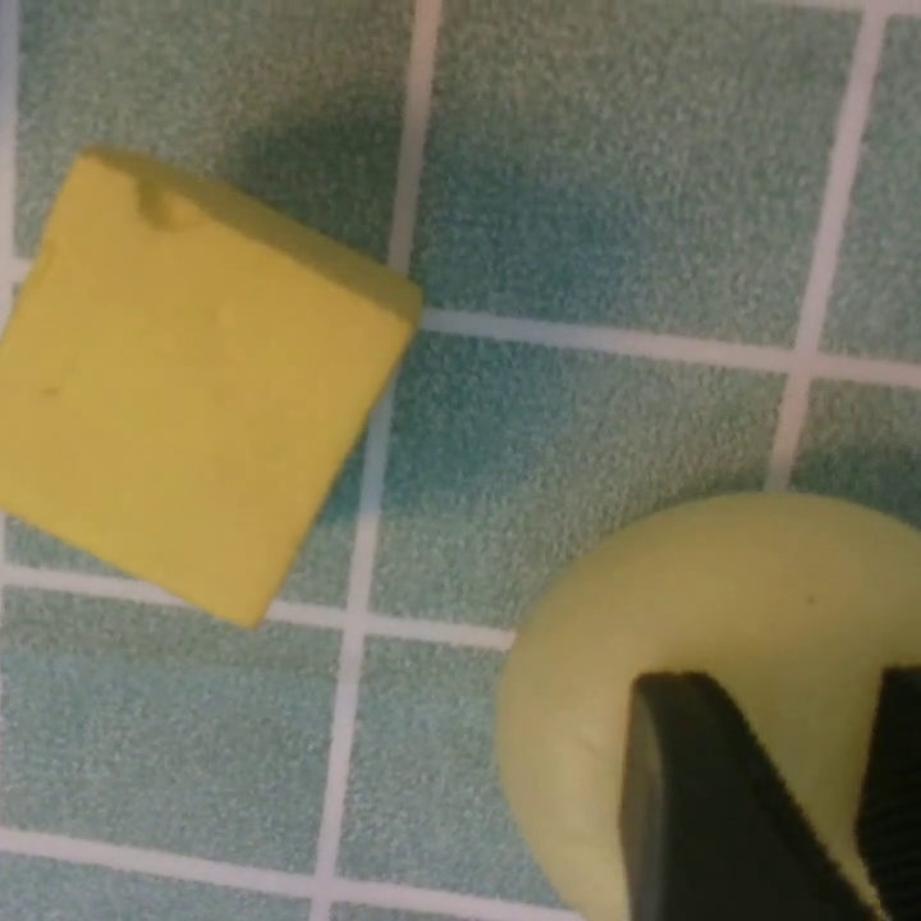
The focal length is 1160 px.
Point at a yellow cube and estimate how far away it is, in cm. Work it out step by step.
Location: (207, 340)
Endpoints: (20, 301), (343, 462)
Span in the image = √((343 - 20)² + (462 - 301)²) = 361 px
Physical span ≈ 3.5 cm
Distance from the camera = focal length × physical span / span in the image = 1160 × 3.5 / 361 = 11.2 cm
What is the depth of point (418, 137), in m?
0.138
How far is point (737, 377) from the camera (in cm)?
14.1
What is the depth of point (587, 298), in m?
0.140
